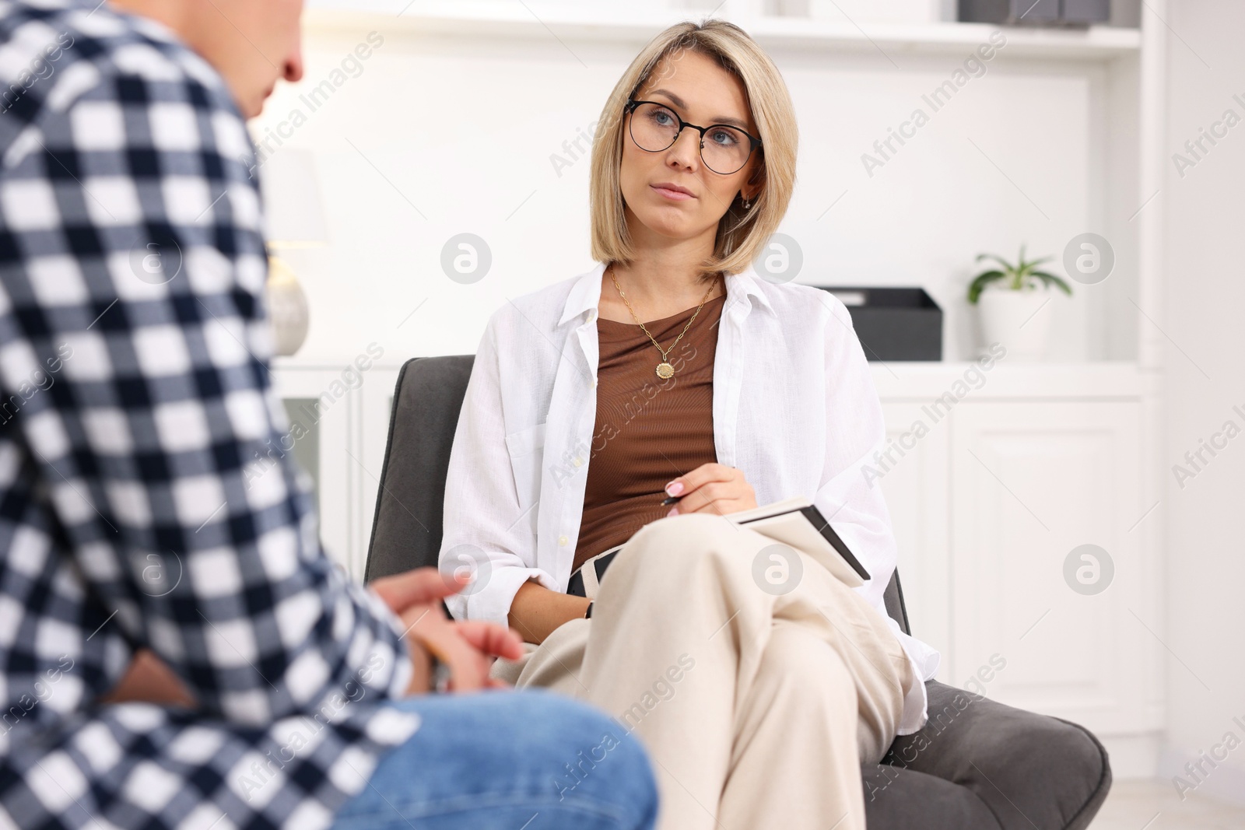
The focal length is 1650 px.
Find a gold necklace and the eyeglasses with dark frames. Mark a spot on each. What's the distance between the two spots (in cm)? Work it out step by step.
Gold necklace: pixel (665, 352), depth ≈ 174.4 cm
Eyeglasses with dark frames: pixel (671, 126), depth ≈ 174.5 cm
Difference across the image ≈ 24.0 cm
Depth difference = 174.5 - 174.4 = 0.1 cm
Straight-line distance = √(difference across the image² + depth difference²) = √(24.0² + 0.1²) = 24.0 cm
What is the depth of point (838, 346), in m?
1.720
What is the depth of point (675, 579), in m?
1.337
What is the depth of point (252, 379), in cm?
102.4
